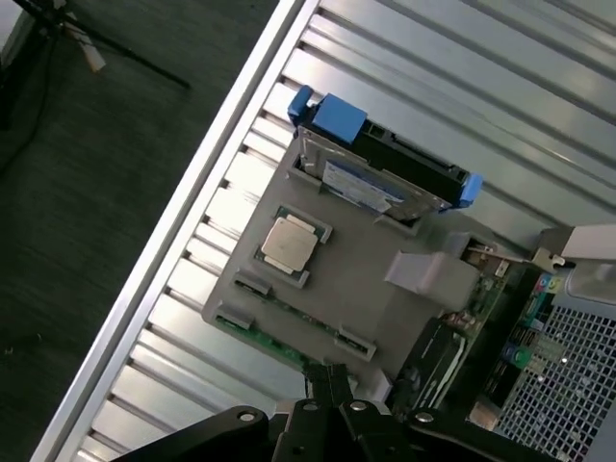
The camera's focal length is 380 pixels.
Compare the hard drive at (385, 177) with point (211, 385): which one is closer to the camera?
Answer:
The hard drive at (385, 177)
Compare the square processor chip at (290, 243) with point (15, 249): which one is closer to the camera?
Answer:
The square processor chip at (290, 243)
Compare the ram at (262, 339) with point (471, 444): which one is closer to the camera?
Answer:
Point (471, 444)
What's the z-distance of point (425, 146) from the camera?
Answer:
0.375 metres
